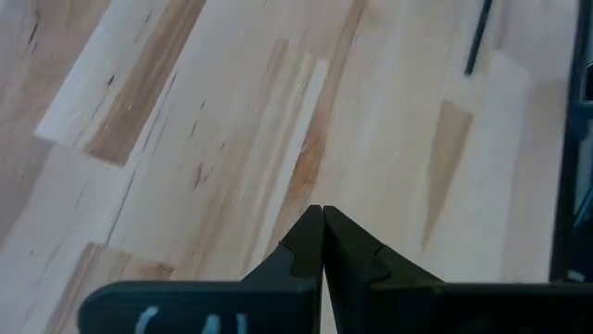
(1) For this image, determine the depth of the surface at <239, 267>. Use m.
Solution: I'd say 0.167 metres.
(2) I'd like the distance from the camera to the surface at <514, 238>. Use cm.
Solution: That's 23.3 centimetres.
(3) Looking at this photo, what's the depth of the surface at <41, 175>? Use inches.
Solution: That's 5.7 inches.
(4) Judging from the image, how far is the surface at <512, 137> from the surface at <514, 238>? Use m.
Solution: Somewhere around 0.082 metres.
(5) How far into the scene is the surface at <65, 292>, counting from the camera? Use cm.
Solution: Looks like 14.2 centimetres.
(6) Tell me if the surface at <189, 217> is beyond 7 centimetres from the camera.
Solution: yes
